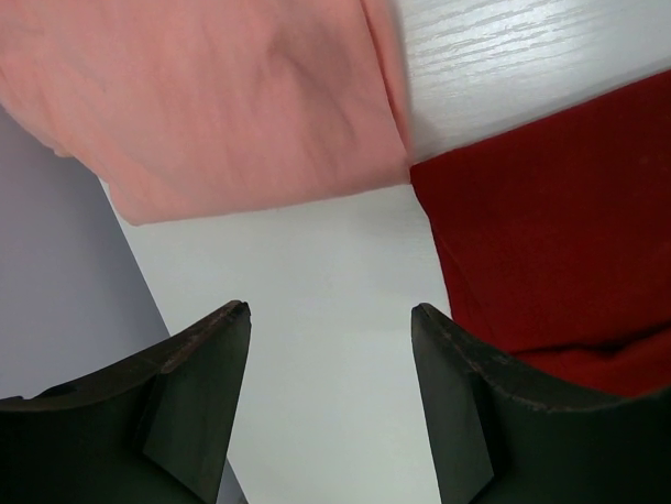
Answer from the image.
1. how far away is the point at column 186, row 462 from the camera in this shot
9.6 cm
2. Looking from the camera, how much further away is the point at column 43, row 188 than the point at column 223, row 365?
18.5 cm
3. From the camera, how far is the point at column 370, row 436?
29.4 cm
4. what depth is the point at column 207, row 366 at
11.1 cm
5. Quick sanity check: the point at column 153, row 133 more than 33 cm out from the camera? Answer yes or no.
No
